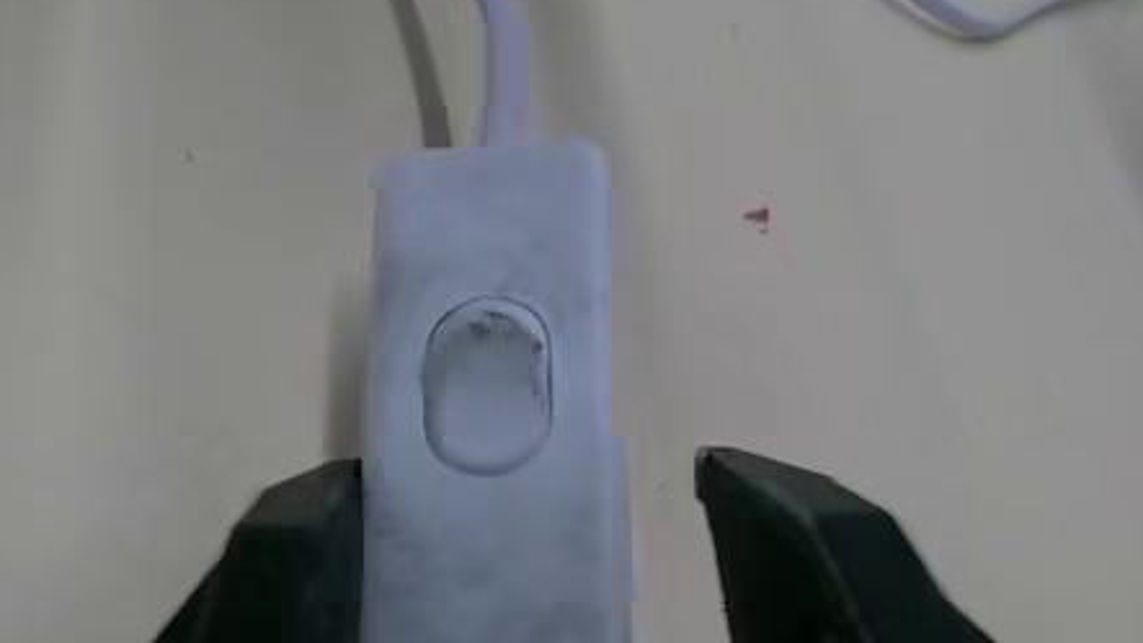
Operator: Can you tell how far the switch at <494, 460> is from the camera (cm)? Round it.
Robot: About 9 cm.
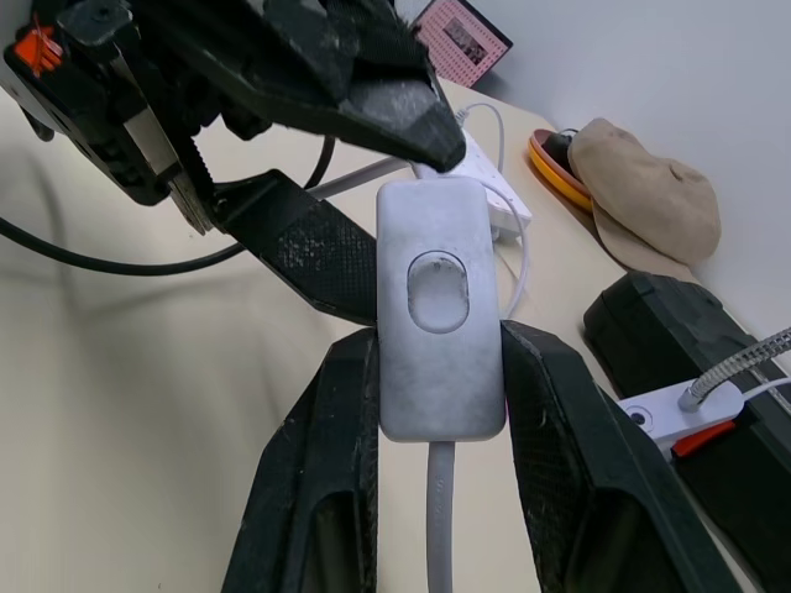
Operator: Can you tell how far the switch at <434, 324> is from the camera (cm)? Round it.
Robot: About 9 cm.
